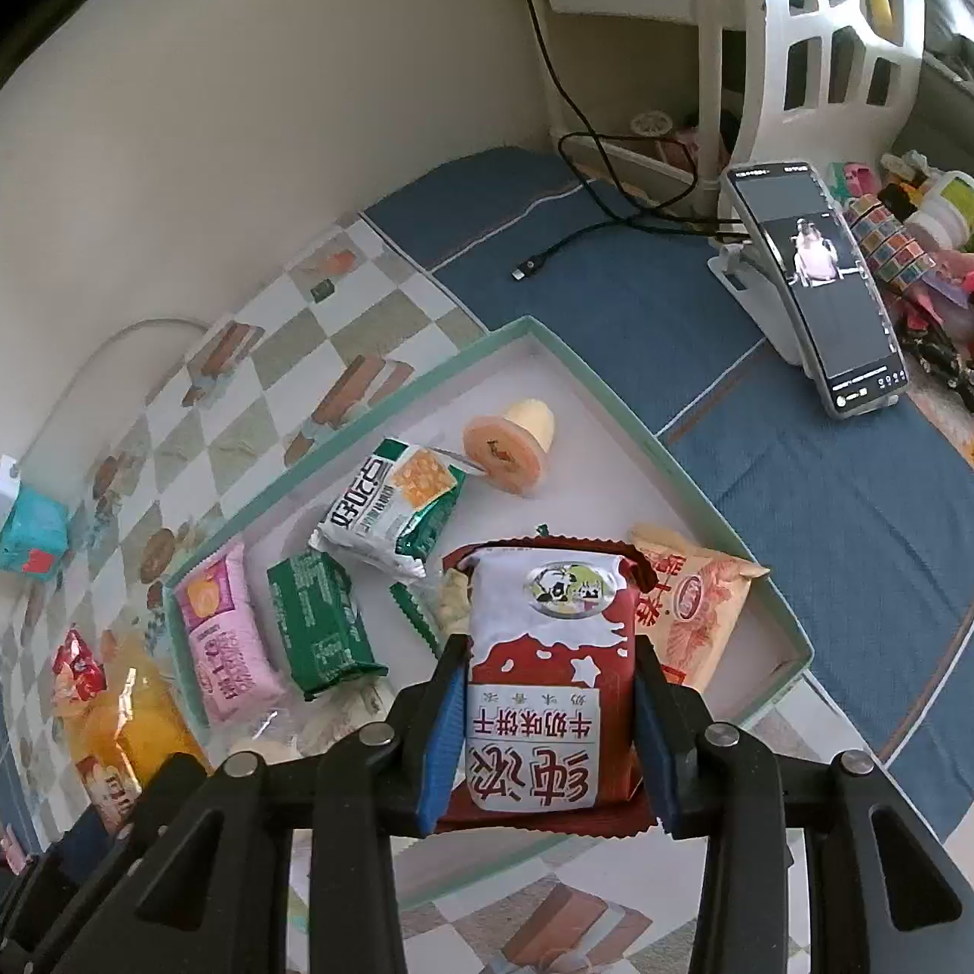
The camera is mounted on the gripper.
If the image were flipped top to bottom before planning, on which side, right or left, would the green pack @ (320, 620) appear?
left
In a mirrored, selfie-style preview of this shot, which way from the red-and-white biscuit pack @ (547, 673) is the green pack @ (320, 620): left or right?
right
If the camera's view of one object were obstructed by the other after lining them up, which would be doing the obstructing, the green pack @ (320, 620) or the red-and-white biscuit pack @ (547, 673)?
the red-and-white biscuit pack
If the photo were cut vertically halfway between the white-green pack @ (392, 505) and the red-and-white biscuit pack @ (547, 673), would the white-green pack @ (392, 505) be on the right or left piece?
left
Would the red-and-white biscuit pack @ (547, 673) lead if the white-green pack @ (392, 505) and the red-and-white biscuit pack @ (547, 673) got reeled in toward the camera together?
yes
